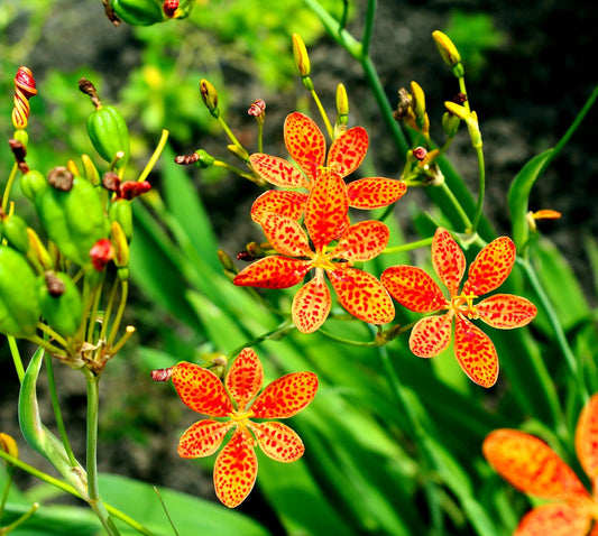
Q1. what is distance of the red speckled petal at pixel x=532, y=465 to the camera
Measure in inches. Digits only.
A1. 10.5

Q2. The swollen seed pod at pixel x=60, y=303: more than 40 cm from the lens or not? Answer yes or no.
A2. No.

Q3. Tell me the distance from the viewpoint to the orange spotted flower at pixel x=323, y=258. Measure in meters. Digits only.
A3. 0.342

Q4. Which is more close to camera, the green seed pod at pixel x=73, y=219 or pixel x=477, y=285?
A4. green seed pod at pixel x=73, y=219

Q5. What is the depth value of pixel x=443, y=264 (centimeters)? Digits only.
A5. 33.8

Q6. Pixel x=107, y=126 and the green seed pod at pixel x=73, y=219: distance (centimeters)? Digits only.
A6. 5.4

